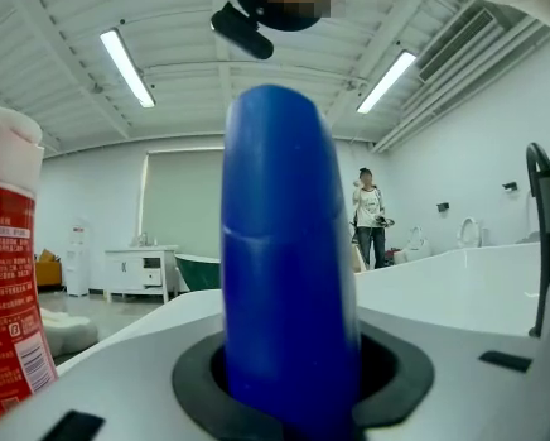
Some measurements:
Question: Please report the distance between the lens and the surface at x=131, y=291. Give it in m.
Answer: 2.37 m.

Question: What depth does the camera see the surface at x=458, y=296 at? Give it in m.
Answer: 0.73 m.

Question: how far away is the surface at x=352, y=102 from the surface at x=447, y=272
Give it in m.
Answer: 3.08 m.

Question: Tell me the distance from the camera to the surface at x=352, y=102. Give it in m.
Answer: 2.77 m.

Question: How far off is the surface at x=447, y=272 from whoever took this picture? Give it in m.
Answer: 0.78 m.

